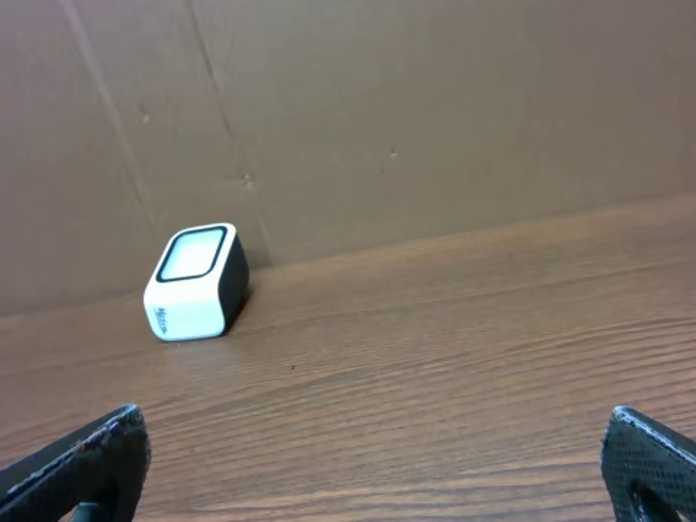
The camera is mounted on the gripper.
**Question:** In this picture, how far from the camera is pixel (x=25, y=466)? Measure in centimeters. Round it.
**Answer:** 7 centimeters

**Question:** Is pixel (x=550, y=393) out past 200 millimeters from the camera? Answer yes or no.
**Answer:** Yes

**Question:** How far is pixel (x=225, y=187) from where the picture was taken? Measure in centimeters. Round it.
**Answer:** 63 centimeters

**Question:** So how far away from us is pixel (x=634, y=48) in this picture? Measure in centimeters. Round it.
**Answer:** 51 centimeters

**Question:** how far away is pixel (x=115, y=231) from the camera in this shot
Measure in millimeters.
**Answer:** 670 millimeters

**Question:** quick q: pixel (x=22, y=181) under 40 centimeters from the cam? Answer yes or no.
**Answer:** No

